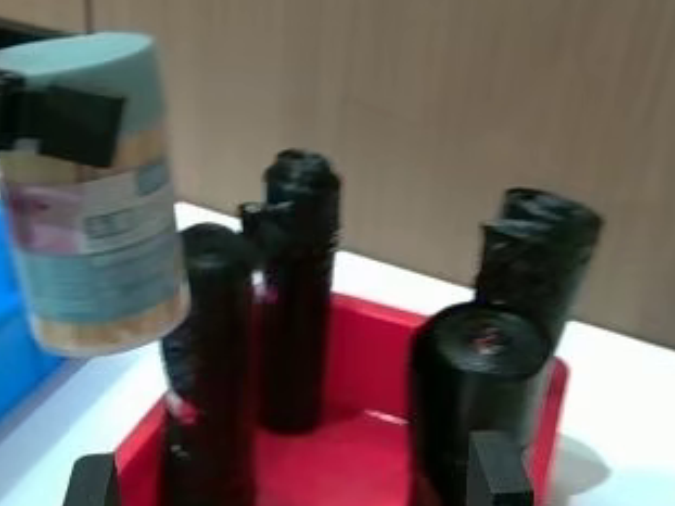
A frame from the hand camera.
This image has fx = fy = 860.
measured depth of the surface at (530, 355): 29.5 cm.
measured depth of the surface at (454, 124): 59.1 cm.
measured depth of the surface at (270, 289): 44.2 cm.
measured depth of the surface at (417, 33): 57.1 cm.
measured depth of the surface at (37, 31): 25.1 cm.
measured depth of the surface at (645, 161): 54.8 cm.
